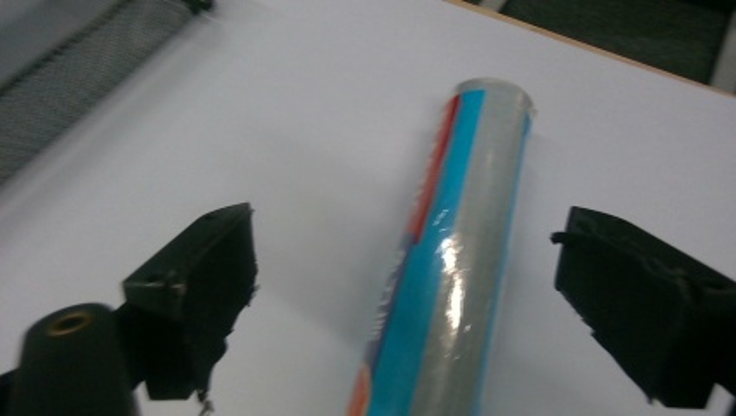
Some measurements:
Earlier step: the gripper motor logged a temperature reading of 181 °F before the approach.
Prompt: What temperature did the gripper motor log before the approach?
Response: 181 °F

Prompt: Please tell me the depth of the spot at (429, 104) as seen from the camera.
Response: 29.9 cm

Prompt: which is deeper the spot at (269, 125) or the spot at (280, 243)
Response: the spot at (269, 125)

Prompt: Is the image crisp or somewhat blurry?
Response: Somewhat blurry

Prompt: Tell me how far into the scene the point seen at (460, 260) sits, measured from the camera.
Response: 18.0 cm

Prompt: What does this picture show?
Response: A shiny cylindrical item with silver, blue and red colouring lies on a white surface between two black gripper fingers.

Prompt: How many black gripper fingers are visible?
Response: Two

